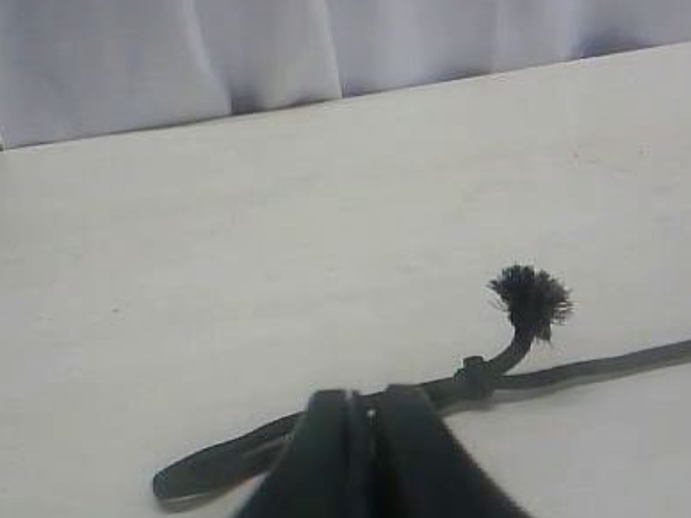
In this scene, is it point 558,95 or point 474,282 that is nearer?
point 474,282

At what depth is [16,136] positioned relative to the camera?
0.674 m

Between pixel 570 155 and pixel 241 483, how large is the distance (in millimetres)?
317

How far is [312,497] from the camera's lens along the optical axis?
0.085 metres

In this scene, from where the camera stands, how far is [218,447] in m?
0.380

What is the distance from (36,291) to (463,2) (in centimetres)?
37.3

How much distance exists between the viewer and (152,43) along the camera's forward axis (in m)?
0.645

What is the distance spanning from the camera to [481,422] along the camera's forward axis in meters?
0.376

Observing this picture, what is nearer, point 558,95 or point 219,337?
point 219,337

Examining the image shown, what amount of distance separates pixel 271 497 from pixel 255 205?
0.481m

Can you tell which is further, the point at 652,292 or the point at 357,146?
the point at 357,146

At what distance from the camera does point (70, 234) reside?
55.8cm

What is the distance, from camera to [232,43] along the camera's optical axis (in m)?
0.656

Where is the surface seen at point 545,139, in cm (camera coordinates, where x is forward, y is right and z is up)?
(58.7, 13.5, 8.0)

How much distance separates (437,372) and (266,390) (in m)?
0.080

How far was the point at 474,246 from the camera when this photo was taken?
48.9 cm

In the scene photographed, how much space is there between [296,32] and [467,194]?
0.666 ft

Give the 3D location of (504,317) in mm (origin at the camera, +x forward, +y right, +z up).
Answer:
(433, 79, -29)

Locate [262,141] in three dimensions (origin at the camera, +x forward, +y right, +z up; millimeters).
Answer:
(640, -60, 86)

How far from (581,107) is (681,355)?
0.896 feet

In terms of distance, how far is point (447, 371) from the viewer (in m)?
0.406
